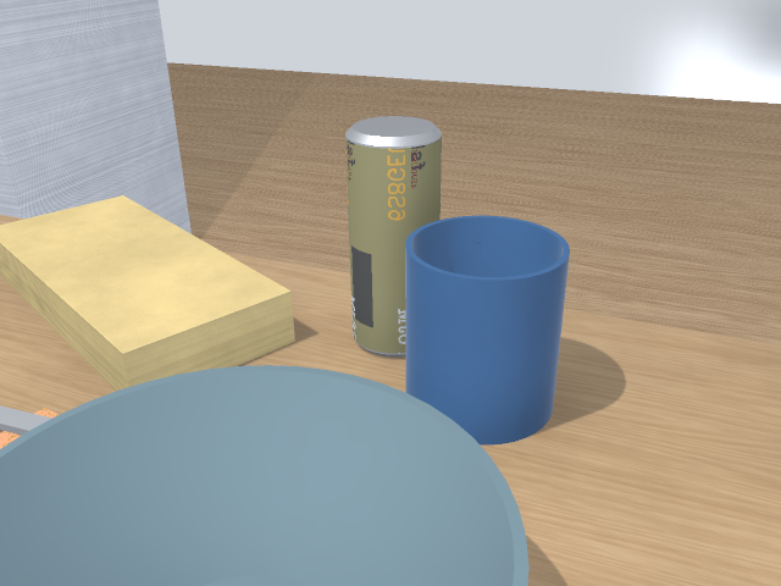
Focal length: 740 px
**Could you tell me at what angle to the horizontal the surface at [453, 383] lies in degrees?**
Around 90°.

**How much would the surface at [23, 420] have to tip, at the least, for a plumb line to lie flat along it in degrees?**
Around 90°.

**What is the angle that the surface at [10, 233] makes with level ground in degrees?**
Around 0°.

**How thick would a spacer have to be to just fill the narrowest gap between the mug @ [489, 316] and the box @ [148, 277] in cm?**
Around 8.4 cm.

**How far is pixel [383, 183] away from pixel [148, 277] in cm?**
Around 17.1 cm.

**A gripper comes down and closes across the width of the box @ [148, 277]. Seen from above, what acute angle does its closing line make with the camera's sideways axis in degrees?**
Around 41°.

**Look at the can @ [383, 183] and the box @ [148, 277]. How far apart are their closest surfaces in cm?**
Around 3.6 cm.

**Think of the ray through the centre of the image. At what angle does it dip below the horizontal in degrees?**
Around 27°.

